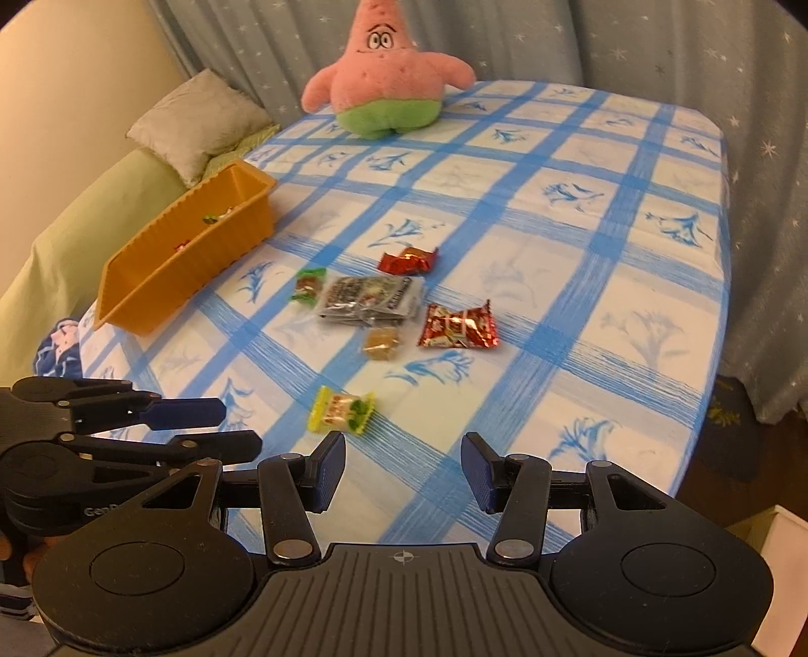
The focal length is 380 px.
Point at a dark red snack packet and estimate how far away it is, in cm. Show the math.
Pixel: (472, 327)
Opposite edges: (424, 324), (495, 324)
Span in pixels = 495 - 424 = 71 px
Real span ≈ 4.9 cm
Depth = focal length × real span / span in pixels = 380 × 4.9 / 71 = 26.2 cm
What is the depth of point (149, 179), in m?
1.082
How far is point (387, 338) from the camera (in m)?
0.264
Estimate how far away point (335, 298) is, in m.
0.289
